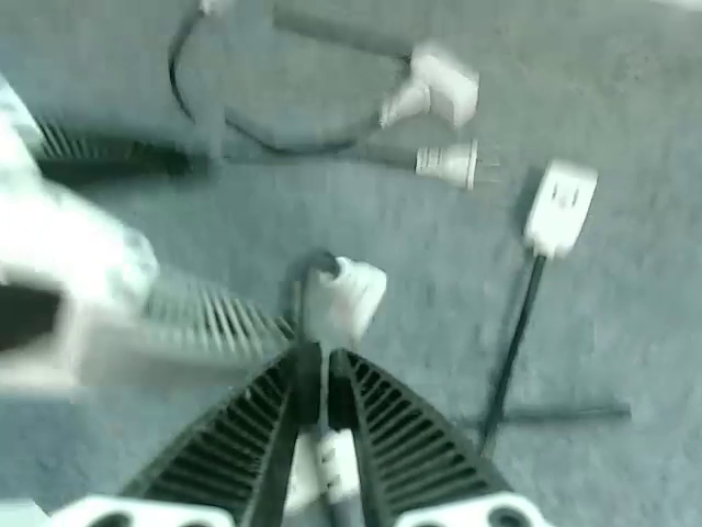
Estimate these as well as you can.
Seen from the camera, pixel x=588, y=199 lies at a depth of 29 cm.
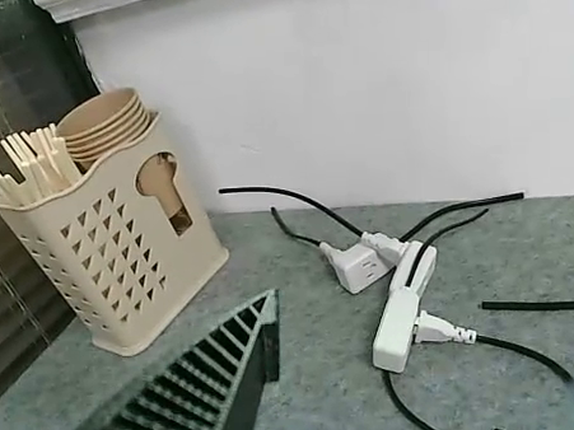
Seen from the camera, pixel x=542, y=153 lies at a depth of 46 cm.
